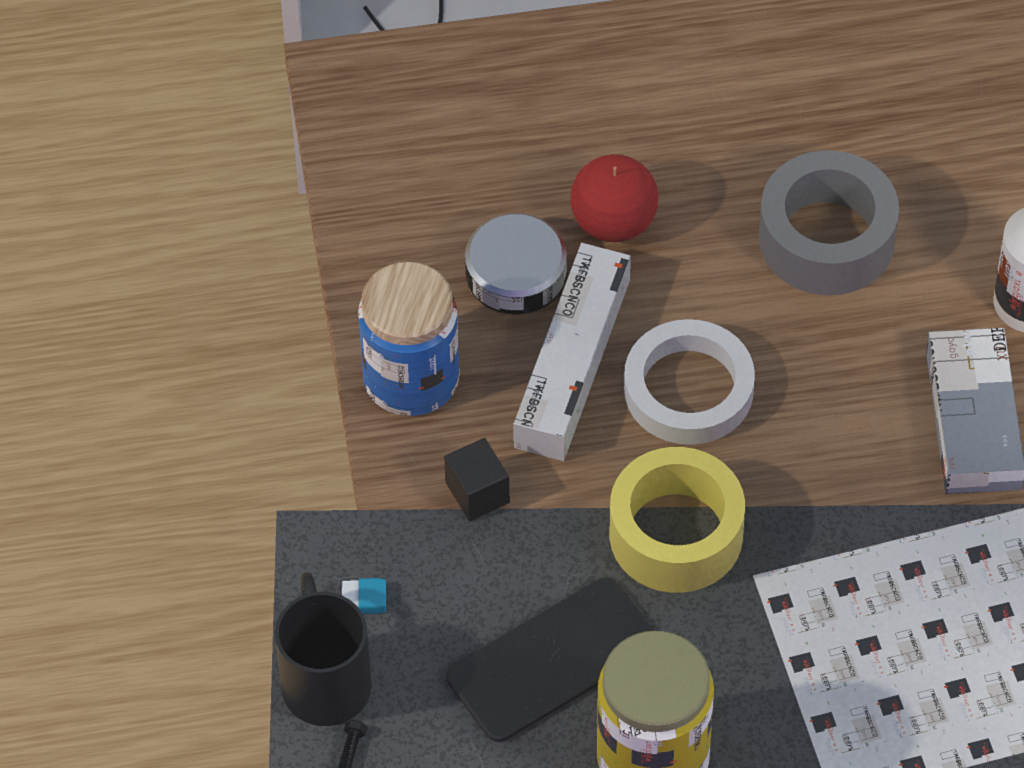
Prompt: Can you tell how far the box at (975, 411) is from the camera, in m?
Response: about 3.37 m

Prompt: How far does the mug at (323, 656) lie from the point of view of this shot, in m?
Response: about 3.29 m

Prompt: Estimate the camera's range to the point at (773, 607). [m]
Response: about 3.31 m

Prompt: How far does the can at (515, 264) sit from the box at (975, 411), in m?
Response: about 0.40 m

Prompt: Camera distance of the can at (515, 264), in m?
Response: about 3.45 m

